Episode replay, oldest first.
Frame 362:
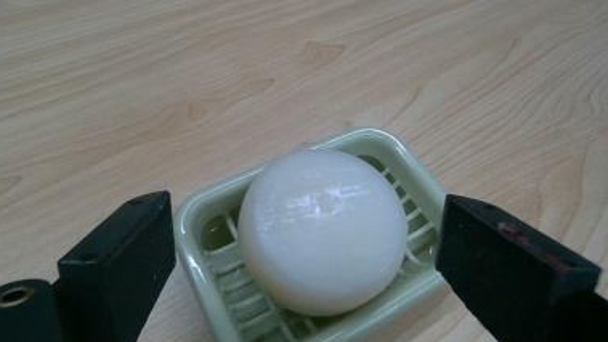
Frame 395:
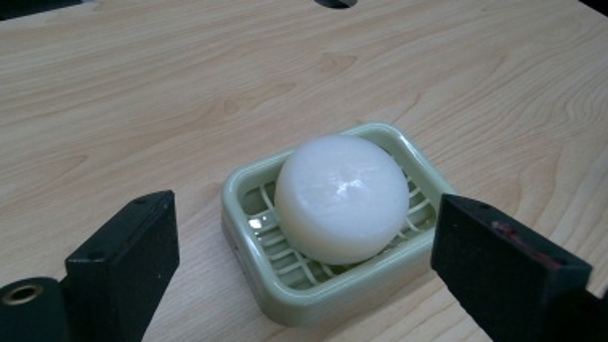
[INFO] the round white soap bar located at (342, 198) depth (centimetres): 16.3
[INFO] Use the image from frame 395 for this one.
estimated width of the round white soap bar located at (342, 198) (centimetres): 6.5
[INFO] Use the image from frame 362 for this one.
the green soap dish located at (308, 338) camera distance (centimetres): 13.2
